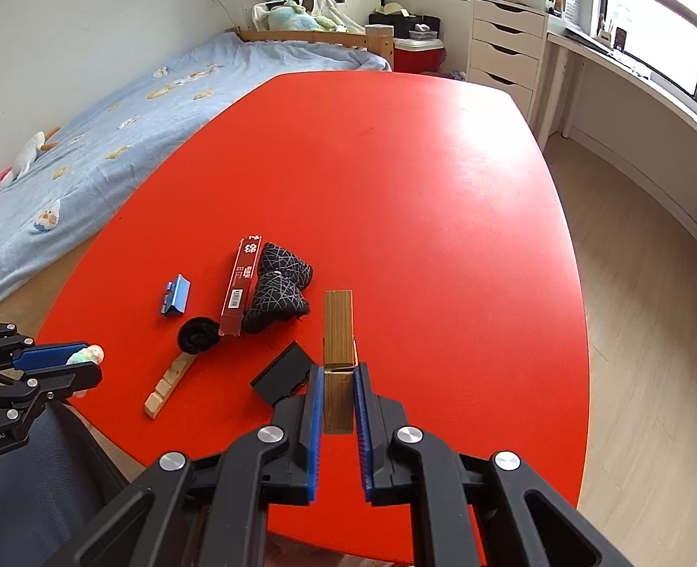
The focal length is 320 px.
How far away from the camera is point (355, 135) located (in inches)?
15.07

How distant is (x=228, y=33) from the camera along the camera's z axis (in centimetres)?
122.7

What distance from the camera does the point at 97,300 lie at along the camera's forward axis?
247 millimetres

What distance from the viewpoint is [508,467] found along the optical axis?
6.1cm

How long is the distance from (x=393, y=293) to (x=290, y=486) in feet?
0.599

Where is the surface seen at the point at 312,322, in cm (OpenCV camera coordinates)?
(-2.5, 2.7, 22.4)

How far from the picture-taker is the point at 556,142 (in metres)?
1.326

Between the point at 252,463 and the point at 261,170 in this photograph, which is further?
the point at 261,170

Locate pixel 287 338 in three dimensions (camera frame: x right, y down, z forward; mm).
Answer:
(-43, 38, 217)

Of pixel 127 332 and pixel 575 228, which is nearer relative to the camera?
pixel 127 332

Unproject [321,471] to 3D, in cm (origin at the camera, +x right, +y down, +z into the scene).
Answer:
(-1.5, 10.8, 16.2)

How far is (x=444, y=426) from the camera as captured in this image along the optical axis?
0.570 feet

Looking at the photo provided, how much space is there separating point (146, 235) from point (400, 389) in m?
0.300

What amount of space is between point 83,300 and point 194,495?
12.11 inches

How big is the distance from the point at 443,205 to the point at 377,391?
0.618ft

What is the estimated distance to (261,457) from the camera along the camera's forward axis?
0.067 metres

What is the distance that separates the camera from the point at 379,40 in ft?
2.409

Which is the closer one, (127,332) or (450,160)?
(127,332)

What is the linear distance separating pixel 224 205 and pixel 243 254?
0.101 m

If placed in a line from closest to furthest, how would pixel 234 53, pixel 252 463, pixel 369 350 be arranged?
1. pixel 252 463
2. pixel 369 350
3. pixel 234 53

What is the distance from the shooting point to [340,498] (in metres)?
0.151

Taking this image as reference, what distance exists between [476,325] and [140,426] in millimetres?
254

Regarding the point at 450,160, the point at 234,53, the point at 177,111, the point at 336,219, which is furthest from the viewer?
the point at 234,53
